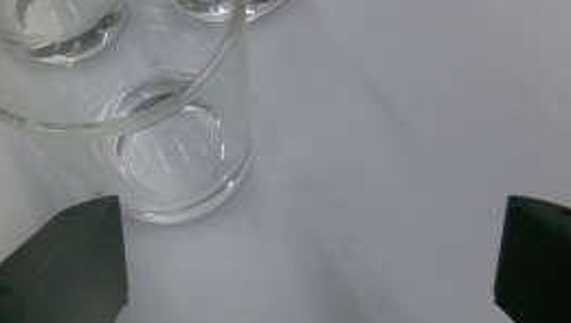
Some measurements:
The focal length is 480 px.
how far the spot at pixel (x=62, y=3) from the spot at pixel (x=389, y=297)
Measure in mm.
198 mm
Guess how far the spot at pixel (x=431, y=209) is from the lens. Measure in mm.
184 mm
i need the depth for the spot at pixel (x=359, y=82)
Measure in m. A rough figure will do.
0.21 m
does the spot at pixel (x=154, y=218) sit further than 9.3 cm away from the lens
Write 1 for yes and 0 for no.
1
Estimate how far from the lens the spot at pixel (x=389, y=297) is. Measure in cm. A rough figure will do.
17 cm
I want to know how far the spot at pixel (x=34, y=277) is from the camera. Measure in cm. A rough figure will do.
7 cm
